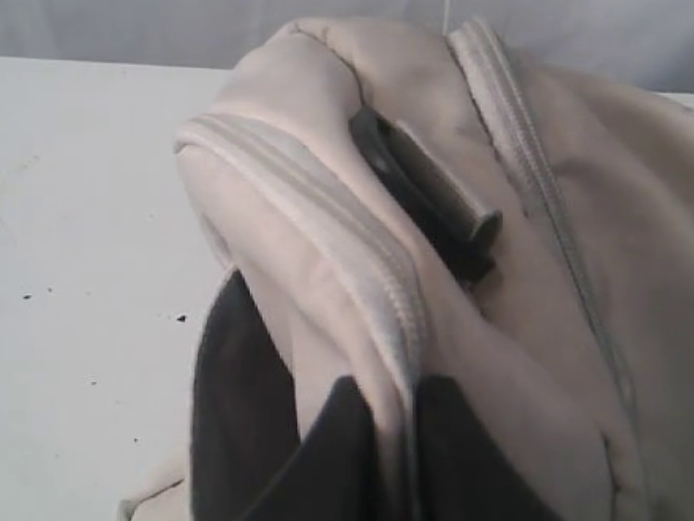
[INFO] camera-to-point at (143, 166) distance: 51.4 centimetres.
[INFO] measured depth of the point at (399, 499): 9.7 centimetres.
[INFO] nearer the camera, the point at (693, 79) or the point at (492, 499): The point at (492, 499).
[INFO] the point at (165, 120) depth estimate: 54.9 centimetres.
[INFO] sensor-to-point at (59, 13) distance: 58.8 centimetres.
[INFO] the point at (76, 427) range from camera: 37.7 centimetres.
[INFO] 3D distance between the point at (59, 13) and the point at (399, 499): 57.9 centimetres.
